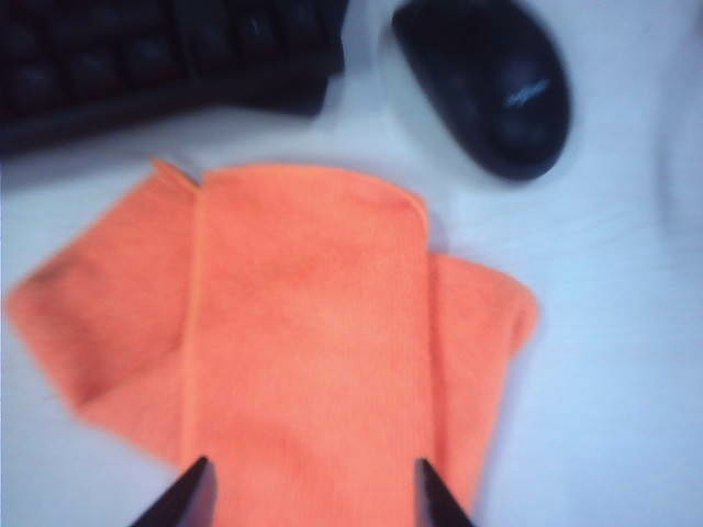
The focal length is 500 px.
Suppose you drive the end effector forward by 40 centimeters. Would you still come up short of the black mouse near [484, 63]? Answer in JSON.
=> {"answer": false}
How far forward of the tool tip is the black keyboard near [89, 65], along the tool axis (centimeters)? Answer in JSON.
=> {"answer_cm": 15.7}
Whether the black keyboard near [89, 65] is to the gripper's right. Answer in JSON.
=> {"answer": false}
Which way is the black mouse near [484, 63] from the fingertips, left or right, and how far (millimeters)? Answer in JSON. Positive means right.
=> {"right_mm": 63}
